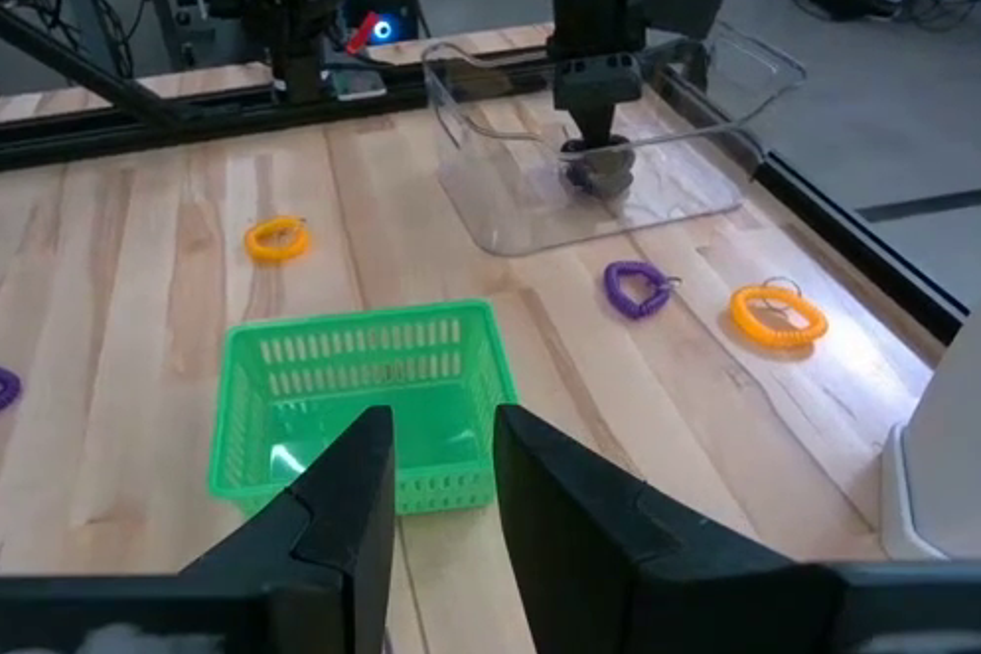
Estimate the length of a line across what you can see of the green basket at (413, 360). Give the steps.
Real size ≈ 15.0 cm
Edges: (215, 430), (514, 399)
Size in pixels = √((514 - 215)² + (430 - 399)²) = 301 px
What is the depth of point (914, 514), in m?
0.299
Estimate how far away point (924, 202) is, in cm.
196.8
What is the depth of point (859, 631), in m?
0.036
